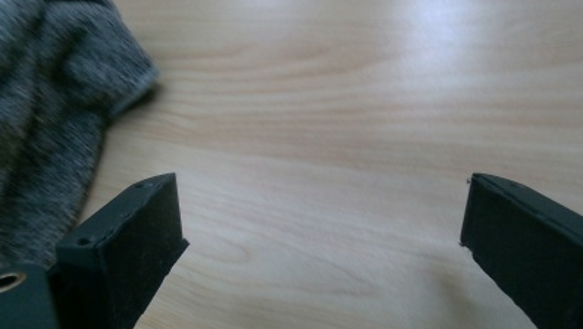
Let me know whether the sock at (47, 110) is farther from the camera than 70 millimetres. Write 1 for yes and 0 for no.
1
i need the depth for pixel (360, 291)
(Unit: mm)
about 112 millimetres
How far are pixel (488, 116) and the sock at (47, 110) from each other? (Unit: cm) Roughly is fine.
about 21 centimetres
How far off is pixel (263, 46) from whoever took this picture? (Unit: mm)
about 206 millimetres
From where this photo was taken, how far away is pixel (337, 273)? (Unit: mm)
about 117 millimetres
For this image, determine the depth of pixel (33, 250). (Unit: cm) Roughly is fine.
about 14 centimetres
